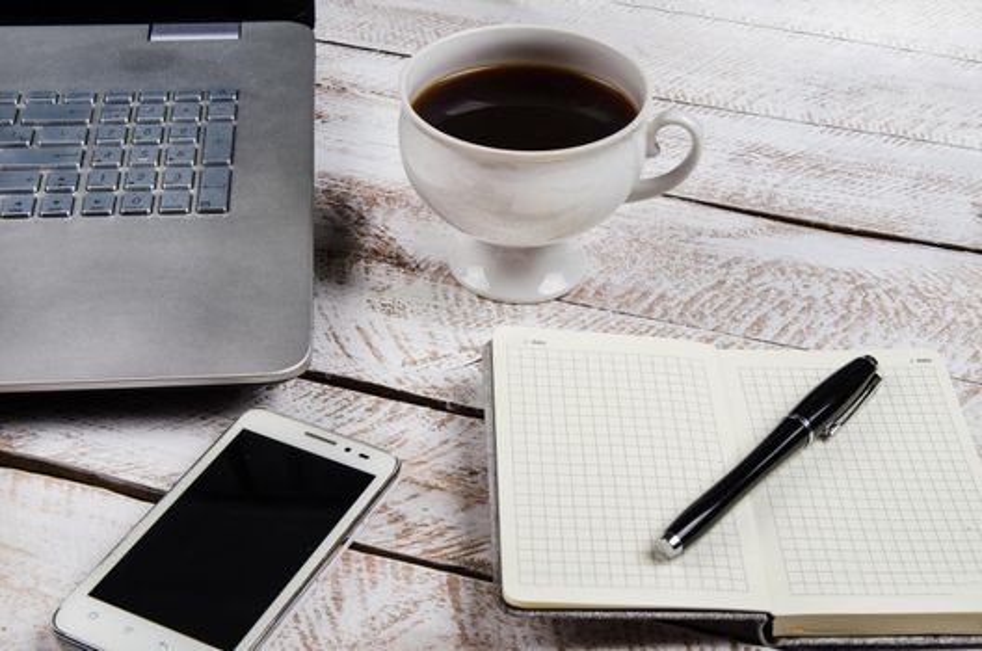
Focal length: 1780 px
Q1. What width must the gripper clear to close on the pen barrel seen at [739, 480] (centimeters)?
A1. 1.0

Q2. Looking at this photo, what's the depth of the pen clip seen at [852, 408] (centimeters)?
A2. 71.9

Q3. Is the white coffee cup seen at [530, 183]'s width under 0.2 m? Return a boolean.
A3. true

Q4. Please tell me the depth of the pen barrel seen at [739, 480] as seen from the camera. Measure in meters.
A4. 0.681

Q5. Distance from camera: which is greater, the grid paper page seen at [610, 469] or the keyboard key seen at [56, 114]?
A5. keyboard key

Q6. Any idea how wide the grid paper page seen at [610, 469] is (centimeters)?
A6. 9.4

